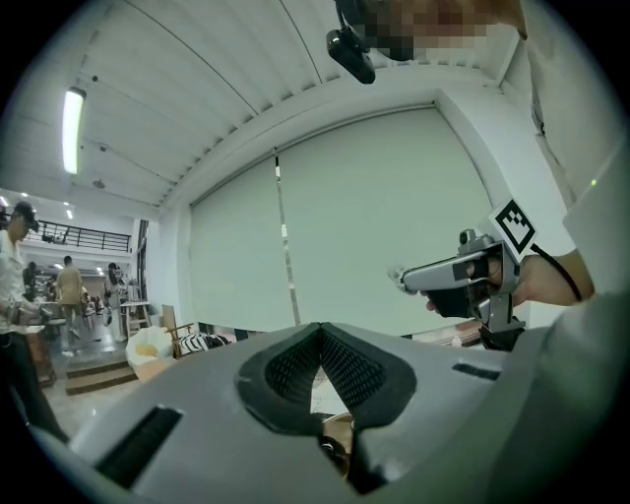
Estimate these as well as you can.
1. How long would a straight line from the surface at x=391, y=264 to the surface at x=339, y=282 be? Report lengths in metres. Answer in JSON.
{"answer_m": 0.41}
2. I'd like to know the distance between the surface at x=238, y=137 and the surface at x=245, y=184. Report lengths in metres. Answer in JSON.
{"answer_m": 0.55}
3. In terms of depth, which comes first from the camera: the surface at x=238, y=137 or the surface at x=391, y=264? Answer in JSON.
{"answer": "surface at x=391, y=264"}
